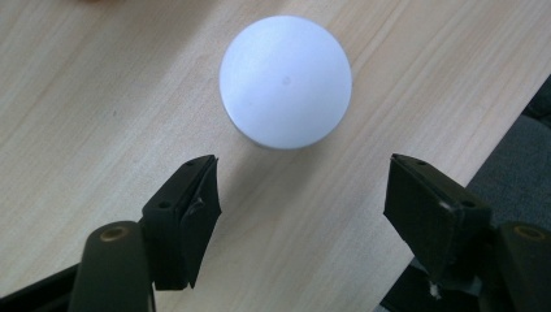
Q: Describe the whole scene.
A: A smooth, round white object stands on a pale wooden surface, seen from above. Two black gripper fingers reach in from the lower left and lower right, spread apart. Dark, bluish-grey material is visible past the surface's edge on the right.
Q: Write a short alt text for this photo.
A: A round white object sits on a light wood-grain surface in front of two black gripper fingers.
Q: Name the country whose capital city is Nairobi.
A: Kenya
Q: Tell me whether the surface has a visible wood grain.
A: Yes, it does.
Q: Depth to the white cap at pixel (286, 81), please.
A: about 8.3 centimeters
